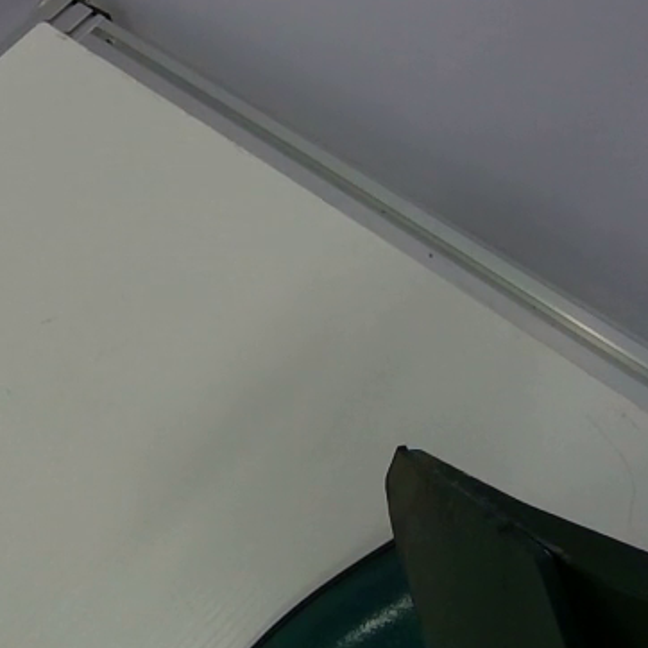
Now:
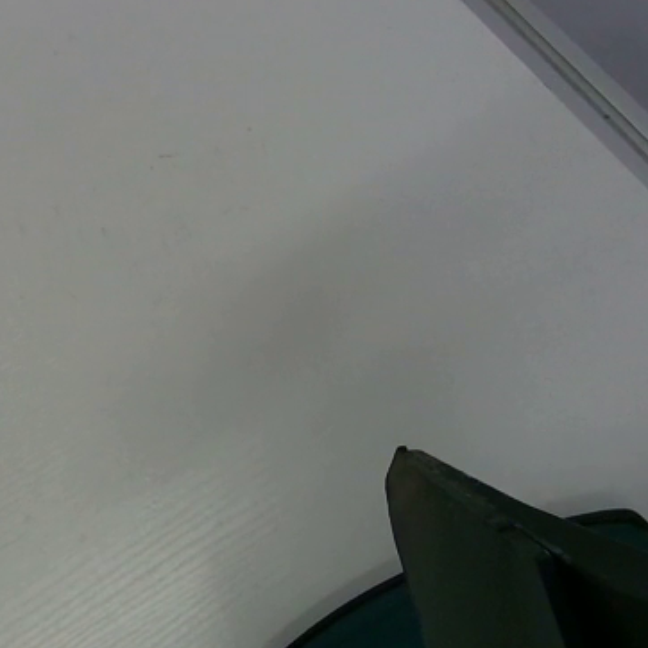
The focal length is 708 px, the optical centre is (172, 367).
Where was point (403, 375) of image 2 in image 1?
[265, 450]
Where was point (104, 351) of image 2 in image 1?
[26, 489]
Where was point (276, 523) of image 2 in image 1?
[189, 598]
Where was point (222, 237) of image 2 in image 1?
[105, 374]
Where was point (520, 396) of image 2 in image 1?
[358, 445]
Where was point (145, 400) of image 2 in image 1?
[66, 521]
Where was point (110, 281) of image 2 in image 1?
[22, 431]
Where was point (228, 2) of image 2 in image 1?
[78, 192]
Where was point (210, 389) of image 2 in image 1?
[116, 500]
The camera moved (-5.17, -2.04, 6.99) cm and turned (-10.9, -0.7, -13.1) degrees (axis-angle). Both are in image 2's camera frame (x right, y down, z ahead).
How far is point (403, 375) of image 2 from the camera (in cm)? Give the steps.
Match in image 1: (265, 450)
Lens distortion: small
With the camera's turn undone = (265, 450) rotated by (10.9, 0.7, 13.1) degrees = (267, 336)
Disparity in x = 267 − 403 = -136 px
Pixels from centre = 267 − 172 = 95 px
Depth = (focal length × move right − pixels from centre × move ahead) ÷ disparity = (708 × (-5.17) − 95 × 6.99) ÷ (-136) = (-3660.36 − 664.05) ÷ (-136) = -4324.41 ÷ (-136) = 31.8 cm
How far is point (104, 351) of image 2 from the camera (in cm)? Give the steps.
Match in image 1: (26, 489)
Lens distortion: small
With the camera's turn undone = (26, 489) rotated by (10.9, 0.7, 13.1) degrees = (28, 319)
Disparity in x = 28 − 104 = -76 px
Pixels from centre = 28 − 172 = -144 px
Depth = (focal length × move right − pixels from centre × move ahead) ÷ disparity = (708 × (-5.17) − (-144) × 6.99) ÷ (-76) = (-3660.36 − (-1006.56)) ÷ (-76) = -2653.8 ÷ (-76) = 34.9 cm
